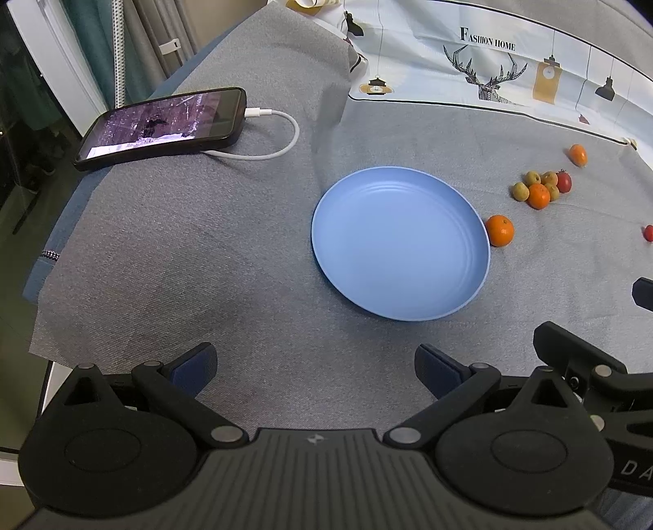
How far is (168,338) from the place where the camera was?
17.1cm

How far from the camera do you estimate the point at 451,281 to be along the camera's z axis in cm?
30.0

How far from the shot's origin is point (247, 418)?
19.3 centimetres

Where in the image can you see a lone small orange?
[578, 154]

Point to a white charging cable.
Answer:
(297, 132)

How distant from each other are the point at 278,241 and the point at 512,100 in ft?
1.87

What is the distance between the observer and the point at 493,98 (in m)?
0.46

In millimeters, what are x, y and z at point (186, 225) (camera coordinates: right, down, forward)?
(-92, -33, 195)

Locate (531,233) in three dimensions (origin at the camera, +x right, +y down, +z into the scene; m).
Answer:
(0.282, -0.053, 0.329)

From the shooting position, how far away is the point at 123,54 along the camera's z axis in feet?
1.28

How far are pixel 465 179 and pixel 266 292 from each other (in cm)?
31.7

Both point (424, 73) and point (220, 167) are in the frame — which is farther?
point (424, 73)

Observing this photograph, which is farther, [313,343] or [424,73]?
[424,73]

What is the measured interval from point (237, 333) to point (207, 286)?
0.136ft

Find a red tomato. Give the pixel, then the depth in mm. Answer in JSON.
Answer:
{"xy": [565, 182], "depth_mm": 340}

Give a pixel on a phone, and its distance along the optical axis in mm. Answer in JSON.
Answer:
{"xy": [163, 126], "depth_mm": 205}

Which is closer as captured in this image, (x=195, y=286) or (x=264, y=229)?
(x=195, y=286)

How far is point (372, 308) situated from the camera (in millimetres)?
279

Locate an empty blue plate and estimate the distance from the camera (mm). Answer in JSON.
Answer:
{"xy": [400, 245], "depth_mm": 325}

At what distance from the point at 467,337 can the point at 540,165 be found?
1.102 feet

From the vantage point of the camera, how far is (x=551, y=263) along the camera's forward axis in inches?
11.98

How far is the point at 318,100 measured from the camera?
32.3 cm
